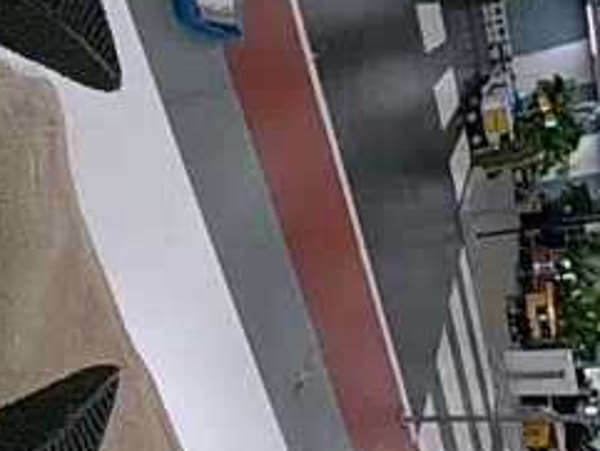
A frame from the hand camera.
**Question:** What's the camera's distance to pixel <260, 335>? Use metres. Round it. Just the number.
**Answer:** 2.1

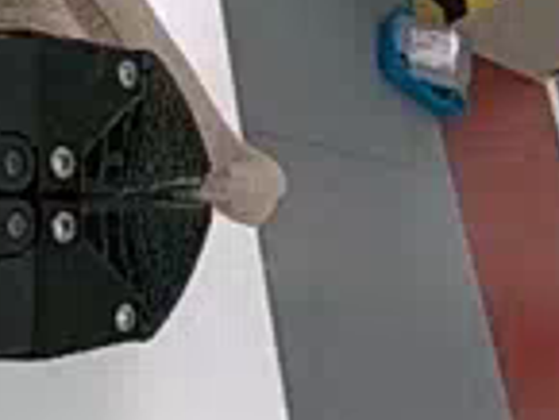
**Question:** What's the camera's distance to pixel <530, 394>? Use metres. Round it. Just the number.
**Answer:** 2.2

